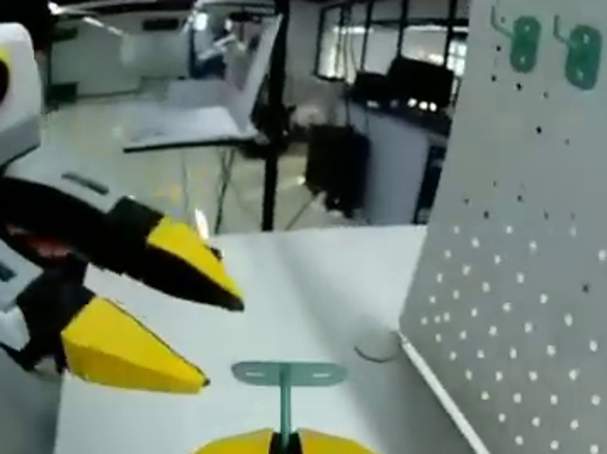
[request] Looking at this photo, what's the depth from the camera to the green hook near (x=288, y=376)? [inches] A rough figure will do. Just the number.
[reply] 5
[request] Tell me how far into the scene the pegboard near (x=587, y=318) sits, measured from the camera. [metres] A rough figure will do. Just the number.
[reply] 0.17
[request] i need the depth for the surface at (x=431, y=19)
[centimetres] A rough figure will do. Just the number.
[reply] 391
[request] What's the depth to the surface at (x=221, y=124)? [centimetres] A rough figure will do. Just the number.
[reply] 76
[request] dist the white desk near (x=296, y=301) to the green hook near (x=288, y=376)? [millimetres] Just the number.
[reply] 296
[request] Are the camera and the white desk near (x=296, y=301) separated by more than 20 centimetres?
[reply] Yep
